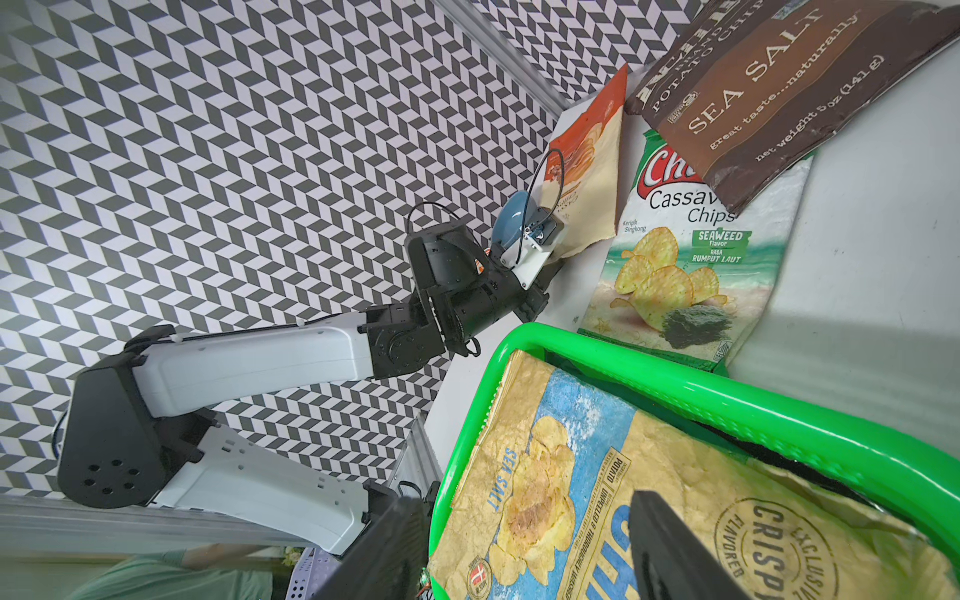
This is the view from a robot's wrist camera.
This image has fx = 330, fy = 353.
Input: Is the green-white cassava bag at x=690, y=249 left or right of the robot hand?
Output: right
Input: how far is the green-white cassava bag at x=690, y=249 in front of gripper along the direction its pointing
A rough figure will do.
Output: 25 cm
